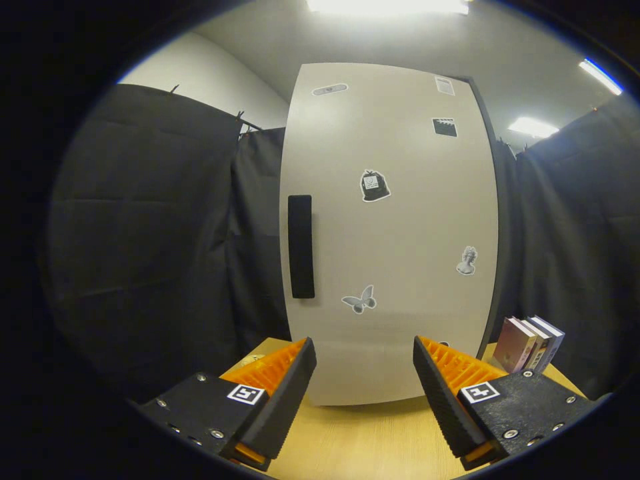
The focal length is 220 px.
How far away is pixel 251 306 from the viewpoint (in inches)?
37.97

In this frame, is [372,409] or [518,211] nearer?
[372,409]

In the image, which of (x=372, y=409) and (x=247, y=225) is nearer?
(x=372, y=409)

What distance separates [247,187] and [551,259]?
1.640m

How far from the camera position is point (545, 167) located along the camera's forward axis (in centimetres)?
68.6

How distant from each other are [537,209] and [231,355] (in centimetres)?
191.5

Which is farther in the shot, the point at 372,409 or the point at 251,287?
the point at 251,287

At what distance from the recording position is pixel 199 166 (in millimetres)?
857

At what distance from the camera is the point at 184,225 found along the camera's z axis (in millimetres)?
802

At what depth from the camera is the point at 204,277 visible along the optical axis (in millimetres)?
869

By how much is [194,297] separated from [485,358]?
3.791 feet

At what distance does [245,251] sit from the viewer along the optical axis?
996mm

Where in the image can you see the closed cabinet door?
[396,220]

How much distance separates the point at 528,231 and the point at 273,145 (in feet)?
5.238

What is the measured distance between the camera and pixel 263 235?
981mm

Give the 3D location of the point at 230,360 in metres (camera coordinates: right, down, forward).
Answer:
(-0.483, 0.651, 0.858)

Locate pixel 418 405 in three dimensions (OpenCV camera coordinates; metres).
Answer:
(0.229, 0.518, 0.378)

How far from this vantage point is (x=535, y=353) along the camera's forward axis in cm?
27.0
